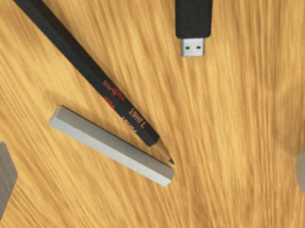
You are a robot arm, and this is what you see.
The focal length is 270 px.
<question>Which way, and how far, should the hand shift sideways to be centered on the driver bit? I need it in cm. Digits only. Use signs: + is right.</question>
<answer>-2.0</answer>
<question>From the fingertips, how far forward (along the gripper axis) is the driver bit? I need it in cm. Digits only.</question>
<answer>1.3</answer>
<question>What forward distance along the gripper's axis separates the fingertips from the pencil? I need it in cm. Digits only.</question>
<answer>1.4</answer>
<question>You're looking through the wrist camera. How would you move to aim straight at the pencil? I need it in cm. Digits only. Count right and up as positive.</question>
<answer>-2.7, 3.0</answer>
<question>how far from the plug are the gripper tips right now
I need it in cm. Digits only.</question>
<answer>5.0</answer>
